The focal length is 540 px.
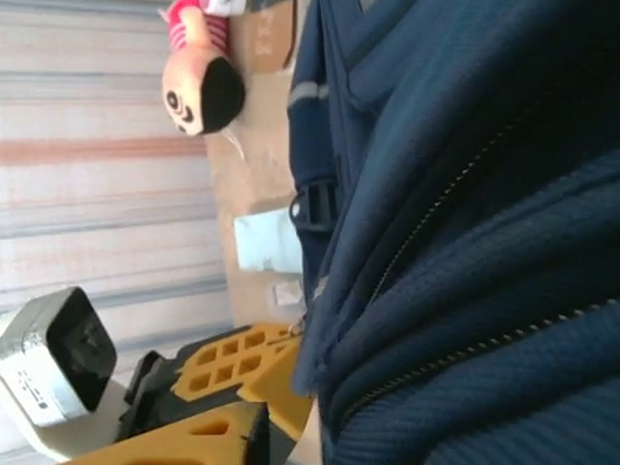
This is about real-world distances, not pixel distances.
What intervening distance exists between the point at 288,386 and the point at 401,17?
7.14 inches

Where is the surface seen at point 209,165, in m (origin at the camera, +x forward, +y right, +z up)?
(0.883, -0.164, 0.110)

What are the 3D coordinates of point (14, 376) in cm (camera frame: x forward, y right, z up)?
(20.3, -11.1, -5.4)

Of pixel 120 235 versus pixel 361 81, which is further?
pixel 120 235

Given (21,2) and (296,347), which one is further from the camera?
(21,2)

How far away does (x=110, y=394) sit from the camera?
0.813 ft

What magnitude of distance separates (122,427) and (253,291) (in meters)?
0.469

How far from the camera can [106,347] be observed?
0.795 ft

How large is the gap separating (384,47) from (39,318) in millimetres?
199

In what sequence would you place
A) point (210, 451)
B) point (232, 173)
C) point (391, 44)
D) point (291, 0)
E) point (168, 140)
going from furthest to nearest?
point (168, 140) → point (232, 173) → point (291, 0) → point (391, 44) → point (210, 451)

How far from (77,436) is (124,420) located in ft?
0.070

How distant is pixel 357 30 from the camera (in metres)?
0.297

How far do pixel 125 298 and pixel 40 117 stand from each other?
291 mm

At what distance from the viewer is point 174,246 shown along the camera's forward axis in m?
0.841

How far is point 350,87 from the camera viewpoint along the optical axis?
0.297m

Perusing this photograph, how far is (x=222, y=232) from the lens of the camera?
79.7cm

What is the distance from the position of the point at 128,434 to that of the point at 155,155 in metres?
0.671

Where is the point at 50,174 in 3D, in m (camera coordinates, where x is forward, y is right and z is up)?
(0.779, -0.375, 0.083)

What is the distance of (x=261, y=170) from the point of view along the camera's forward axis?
25.06 inches

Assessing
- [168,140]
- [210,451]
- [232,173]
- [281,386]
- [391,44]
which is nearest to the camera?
[210,451]

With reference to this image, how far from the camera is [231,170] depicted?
731 millimetres

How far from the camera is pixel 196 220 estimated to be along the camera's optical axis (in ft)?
2.824

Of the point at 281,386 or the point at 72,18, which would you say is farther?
the point at 72,18
